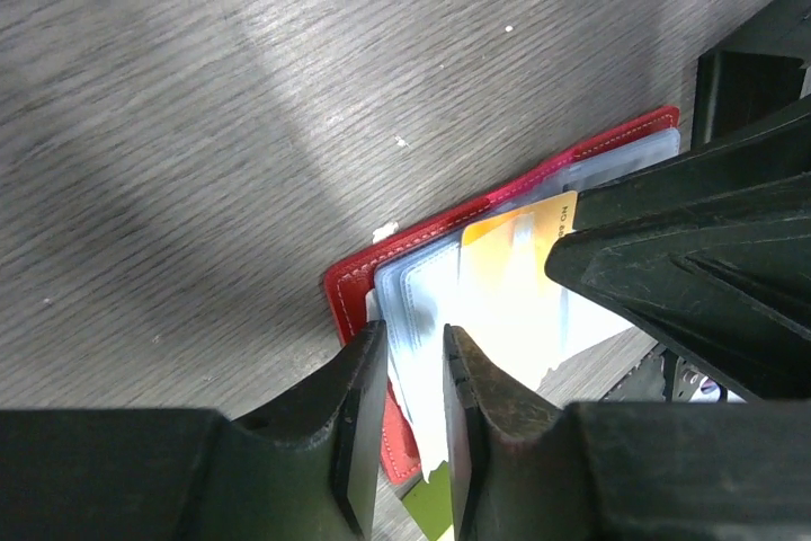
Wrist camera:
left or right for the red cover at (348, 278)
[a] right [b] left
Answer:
[b] left
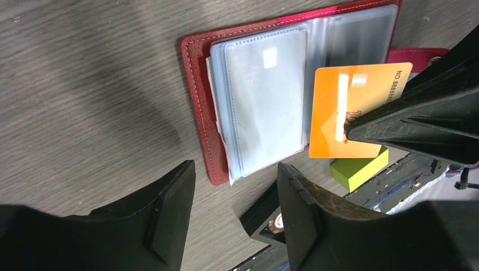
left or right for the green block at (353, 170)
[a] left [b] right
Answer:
[b] right
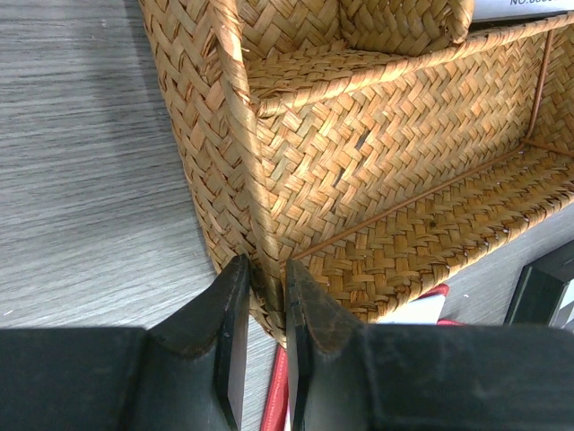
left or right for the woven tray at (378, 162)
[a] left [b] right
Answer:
[b] right
